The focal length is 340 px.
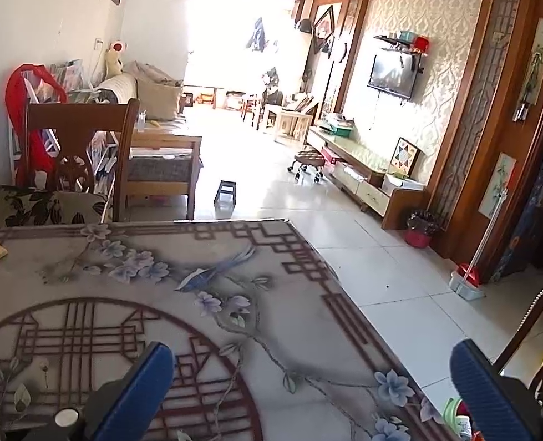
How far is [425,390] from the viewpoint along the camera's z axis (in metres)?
1.291

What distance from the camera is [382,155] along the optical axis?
3.368 m

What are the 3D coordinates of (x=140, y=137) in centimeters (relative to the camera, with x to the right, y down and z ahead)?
(-85.1, -53.6, 204.4)

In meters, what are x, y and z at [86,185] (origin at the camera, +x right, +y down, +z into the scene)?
(-0.595, -0.120, 0.979)

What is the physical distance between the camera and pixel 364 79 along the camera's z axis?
3699 mm

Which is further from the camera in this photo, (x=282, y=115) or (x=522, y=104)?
(x=282, y=115)

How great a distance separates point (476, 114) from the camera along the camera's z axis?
2.193m

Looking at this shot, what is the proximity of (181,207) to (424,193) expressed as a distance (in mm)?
1972

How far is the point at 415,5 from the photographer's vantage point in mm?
2806

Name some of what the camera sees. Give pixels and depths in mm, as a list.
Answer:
- patterned table (216, 343): 455 mm

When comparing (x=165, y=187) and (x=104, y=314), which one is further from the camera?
(x=165, y=187)

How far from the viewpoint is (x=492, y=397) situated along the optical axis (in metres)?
0.069

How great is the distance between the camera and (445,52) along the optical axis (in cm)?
250.5

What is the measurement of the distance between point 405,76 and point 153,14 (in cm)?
267.5

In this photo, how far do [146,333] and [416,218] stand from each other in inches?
96.17

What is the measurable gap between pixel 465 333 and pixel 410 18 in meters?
3.074

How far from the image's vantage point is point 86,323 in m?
0.435
